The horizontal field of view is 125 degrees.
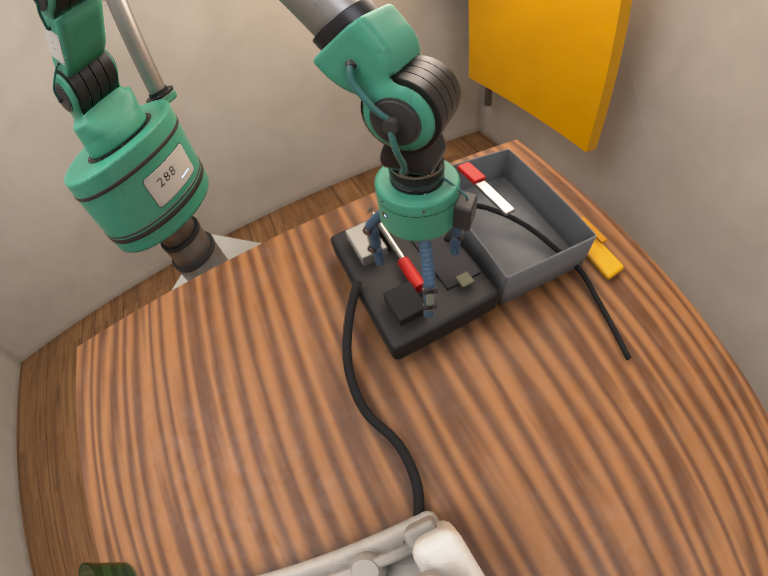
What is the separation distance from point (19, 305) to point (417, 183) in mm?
2457

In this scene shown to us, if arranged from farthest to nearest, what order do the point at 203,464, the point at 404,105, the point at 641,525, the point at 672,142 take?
the point at 672,142
the point at 203,464
the point at 641,525
the point at 404,105

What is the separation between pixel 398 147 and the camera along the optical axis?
32.0 centimetres

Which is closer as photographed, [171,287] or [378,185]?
[378,185]

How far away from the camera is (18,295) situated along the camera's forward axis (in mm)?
1281

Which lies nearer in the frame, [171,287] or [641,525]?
[641,525]

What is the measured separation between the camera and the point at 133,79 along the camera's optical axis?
3.323ft

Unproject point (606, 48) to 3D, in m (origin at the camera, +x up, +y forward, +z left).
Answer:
(0.749, 0.768, -0.696)

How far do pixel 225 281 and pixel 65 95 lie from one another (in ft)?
1.891

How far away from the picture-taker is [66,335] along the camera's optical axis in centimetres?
162.1

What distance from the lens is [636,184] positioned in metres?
1.215

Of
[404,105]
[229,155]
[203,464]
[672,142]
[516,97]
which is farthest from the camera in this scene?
[229,155]

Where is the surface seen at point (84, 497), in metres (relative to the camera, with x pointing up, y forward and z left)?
(-1.030, 1.065, 1.473)

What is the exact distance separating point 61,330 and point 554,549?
2691mm

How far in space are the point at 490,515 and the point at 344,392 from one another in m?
0.307

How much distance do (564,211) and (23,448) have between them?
290.3cm

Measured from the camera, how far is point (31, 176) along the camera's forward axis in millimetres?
982

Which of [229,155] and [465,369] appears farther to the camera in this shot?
[229,155]

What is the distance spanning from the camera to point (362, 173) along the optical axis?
78.66 inches

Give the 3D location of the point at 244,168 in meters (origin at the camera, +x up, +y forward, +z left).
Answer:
(0.605, 1.623, 0.706)

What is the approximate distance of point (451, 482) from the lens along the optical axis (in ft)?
1.528

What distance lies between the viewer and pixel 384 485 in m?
0.475

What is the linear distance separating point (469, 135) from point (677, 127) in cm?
139.5
